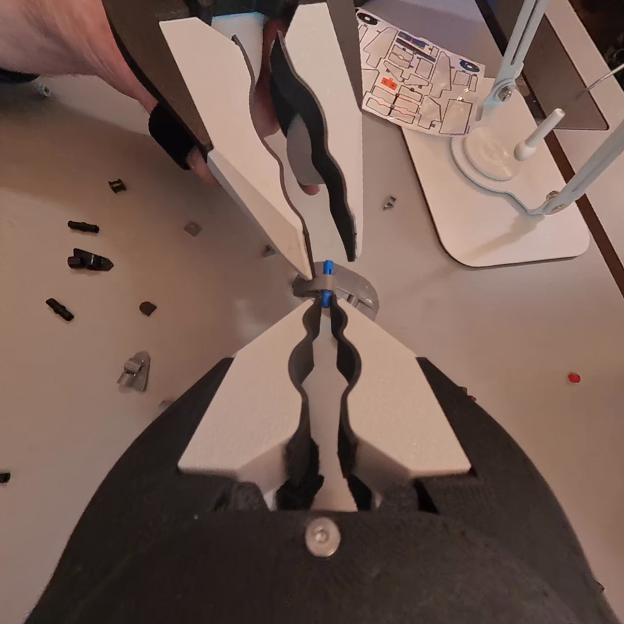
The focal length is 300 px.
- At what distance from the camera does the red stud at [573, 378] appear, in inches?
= 9.1
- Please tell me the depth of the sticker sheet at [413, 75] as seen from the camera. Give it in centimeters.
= 32.4
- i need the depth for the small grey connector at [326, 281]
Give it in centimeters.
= 14.8
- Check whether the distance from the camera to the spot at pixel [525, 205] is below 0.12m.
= No
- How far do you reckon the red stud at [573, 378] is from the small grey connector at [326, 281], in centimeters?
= 23.3
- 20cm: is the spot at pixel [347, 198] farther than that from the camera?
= No
